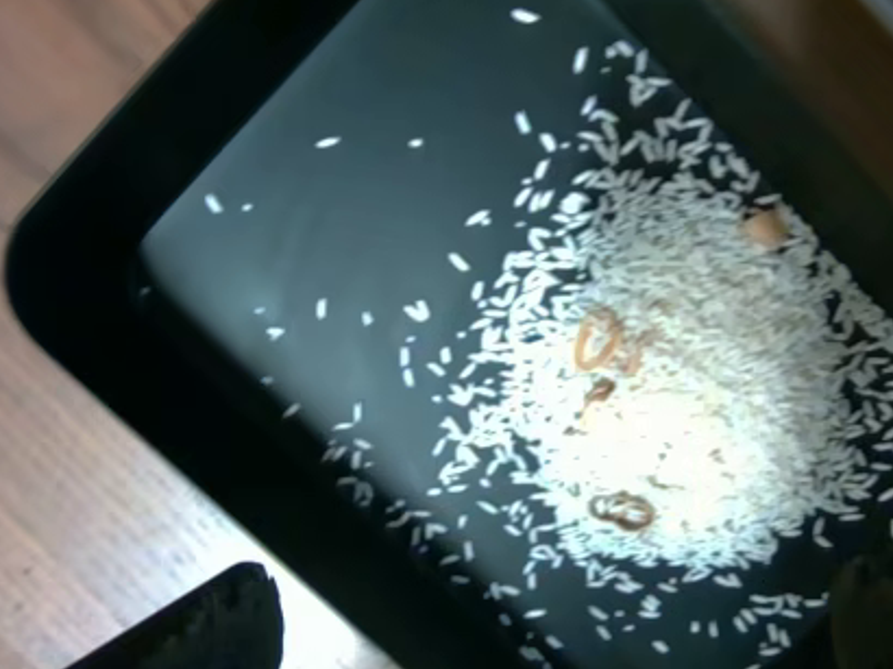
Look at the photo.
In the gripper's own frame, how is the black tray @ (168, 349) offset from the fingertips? 4.7 inches left, 1.0 inches down, 5.1 inches forward.
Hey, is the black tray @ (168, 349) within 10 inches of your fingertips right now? Yes.
